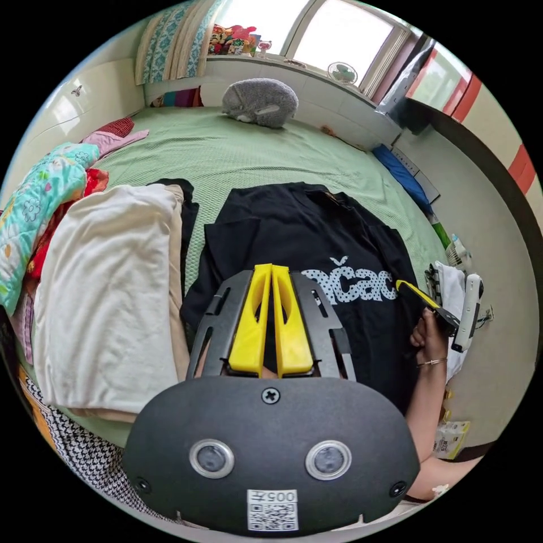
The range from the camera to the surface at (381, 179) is 30.5 in.
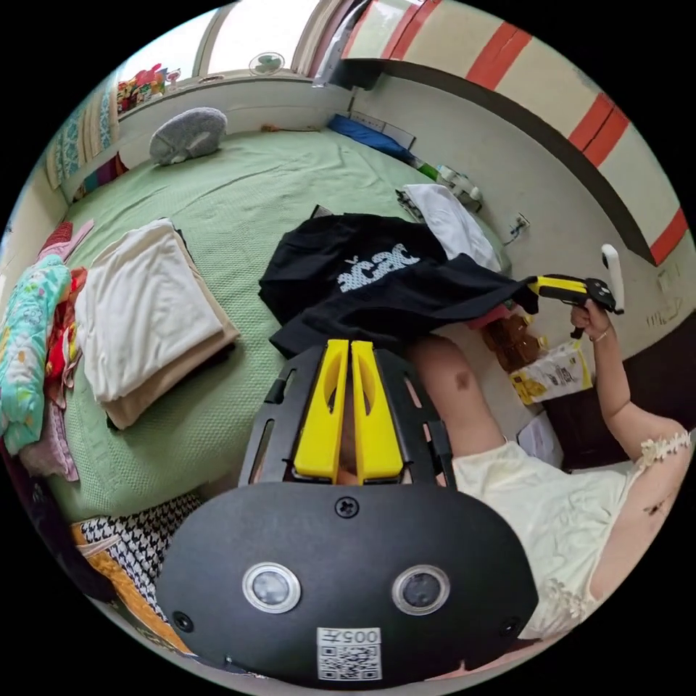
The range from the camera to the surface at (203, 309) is 11.8 in.
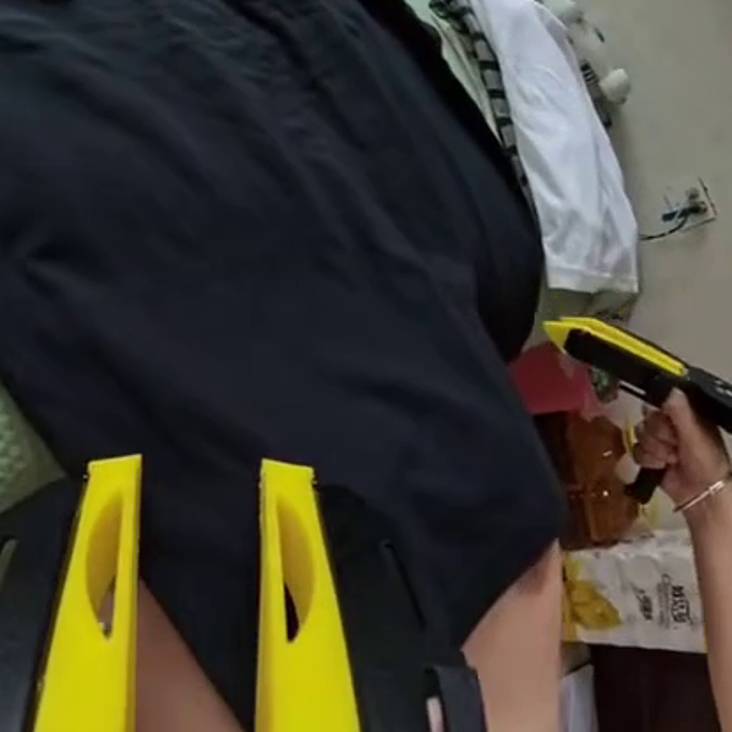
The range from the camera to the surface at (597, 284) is 24.9 in.
